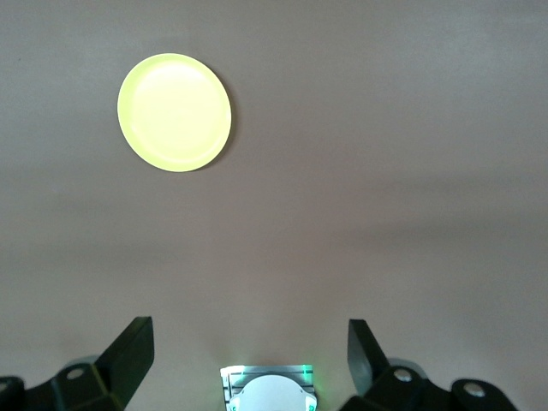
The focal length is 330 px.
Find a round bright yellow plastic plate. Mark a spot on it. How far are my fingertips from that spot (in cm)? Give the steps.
Where the fingertips would meet: pixel (254, 327), depth ~ 16.4 cm
Round bright yellow plastic plate: pixel (174, 104), depth ~ 54.0 cm
Forward = object depth - fingertip depth = 54.0 - 16.4 = 37.6 cm
Right of the fingertips ~ -15.6 cm
Down from the fingertips ~ -22.6 cm
Distance = sqrt(forward**2 + right**2 + down**2) = sqrt(37.6**2 + (-15.6)**2 + (-22.6)**2) = 46.6 cm
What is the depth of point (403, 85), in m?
0.526
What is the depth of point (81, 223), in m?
0.613
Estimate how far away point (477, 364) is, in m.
0.682
